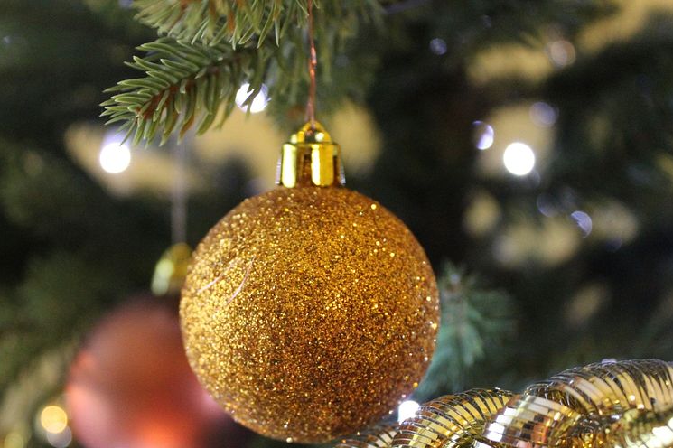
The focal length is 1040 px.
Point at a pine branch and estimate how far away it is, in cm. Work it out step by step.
Pixel: (182, 87)
Endpoints: (105, 116), (271, 51)
Size in the image = √((271 - 105)² + (116 - 51)²) = 178 px
Physical size ≈ 4.1 cm
Distance from the camera = focal length × physical size / size in the image = 1040 × 4.1 / 178 = 24.0 cm
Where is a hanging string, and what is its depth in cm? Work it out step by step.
Pixel: (179, 196)
Endpoints: (177, 244), (181, 143)
Size in the image = √((181 - 177)² + (244 - 143)²) = 101 px
Physical size ≈ 3.7 cm
Distance from the camera = focal length × physical size / size in the image = 1040 × 3.7 / 101 = 38.1 cm
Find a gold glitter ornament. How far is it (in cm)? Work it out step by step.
Pixel: (310, 303)
Endpoints: (304, 441), (318, 124)
Size in the image = √((318 - 304)² + (441 - 124)²) = 317 px
Physical size ≈ 7.1 cm
Distance from the camera = focal length × physical size / size in the image = 1040 × 7.1 / 317 = 23.3 cm
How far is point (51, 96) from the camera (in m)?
0.440
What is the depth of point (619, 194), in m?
0.402
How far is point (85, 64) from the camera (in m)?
0.423
